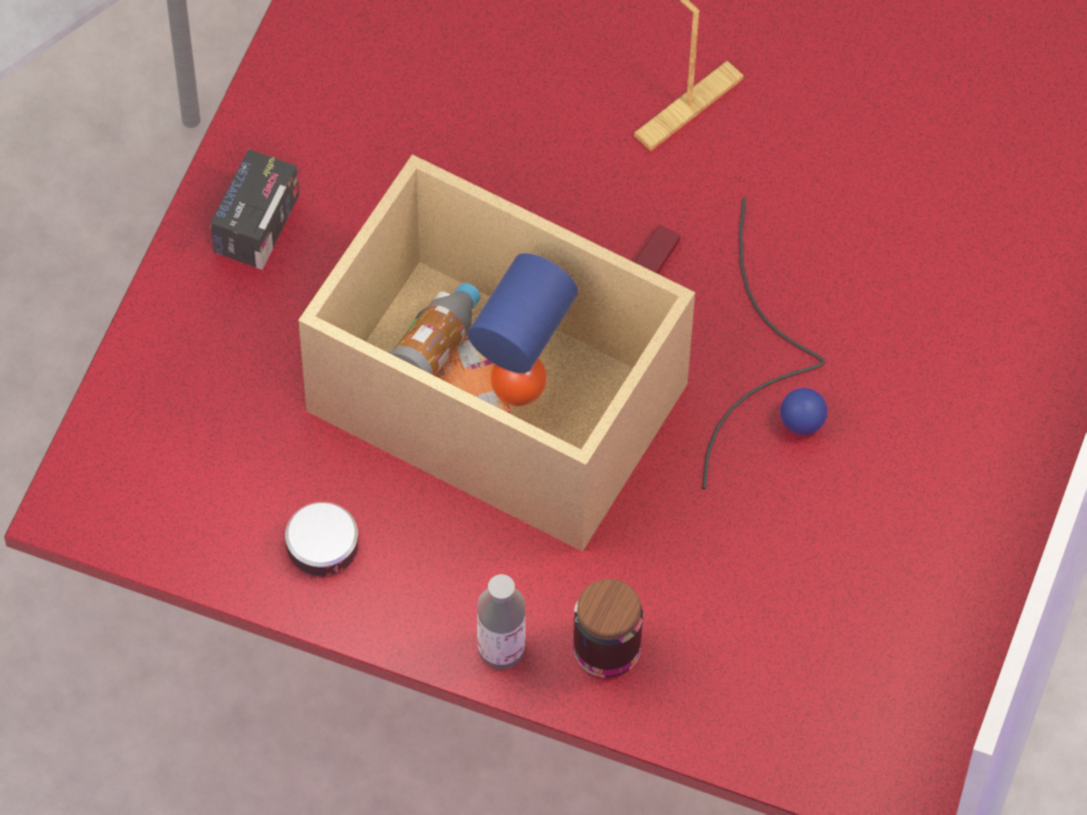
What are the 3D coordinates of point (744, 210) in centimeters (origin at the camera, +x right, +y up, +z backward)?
(24.8, 24.4, -495.9)

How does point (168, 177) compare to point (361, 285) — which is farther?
point (168, 177)

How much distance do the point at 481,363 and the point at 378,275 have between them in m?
0.164

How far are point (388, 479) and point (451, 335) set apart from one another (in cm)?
19.6

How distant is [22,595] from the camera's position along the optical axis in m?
5.600

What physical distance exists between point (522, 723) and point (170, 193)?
1.537 metres

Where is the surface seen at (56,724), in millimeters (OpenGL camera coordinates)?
(-669, -436, -5506)

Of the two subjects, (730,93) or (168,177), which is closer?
(730,93)

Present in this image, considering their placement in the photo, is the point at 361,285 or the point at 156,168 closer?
the point at 361,285

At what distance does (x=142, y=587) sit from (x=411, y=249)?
1.743 feet

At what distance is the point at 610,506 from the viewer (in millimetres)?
4765

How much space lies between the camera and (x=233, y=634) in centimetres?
557.4

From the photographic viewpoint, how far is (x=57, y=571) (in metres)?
5.618

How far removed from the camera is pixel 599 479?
15.228 feet

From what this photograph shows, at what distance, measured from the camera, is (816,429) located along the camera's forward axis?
478.7 cm

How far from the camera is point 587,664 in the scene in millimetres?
4638

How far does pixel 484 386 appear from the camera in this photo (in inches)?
186.95
